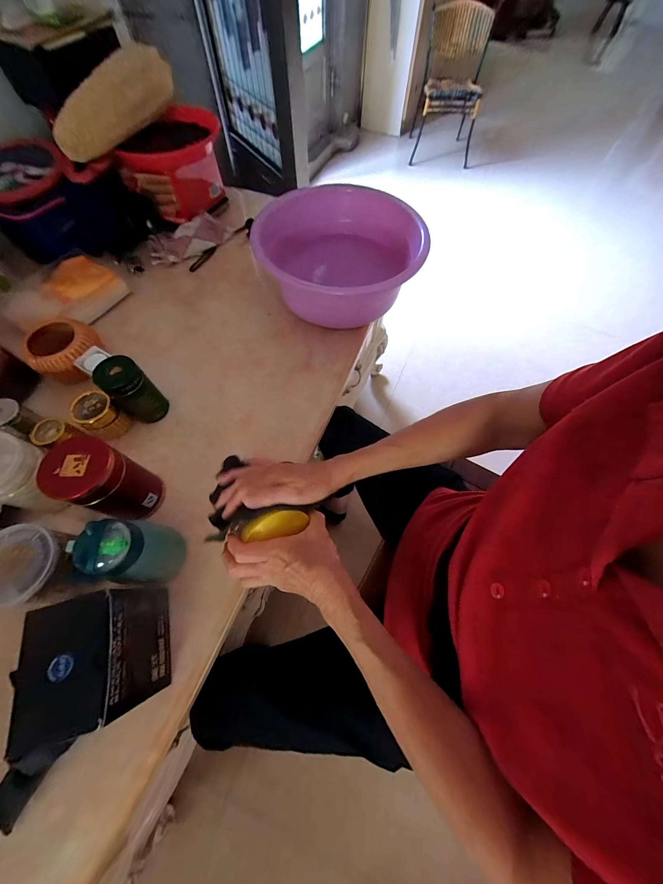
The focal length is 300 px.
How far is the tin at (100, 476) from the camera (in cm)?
41.3
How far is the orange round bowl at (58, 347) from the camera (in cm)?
54.7
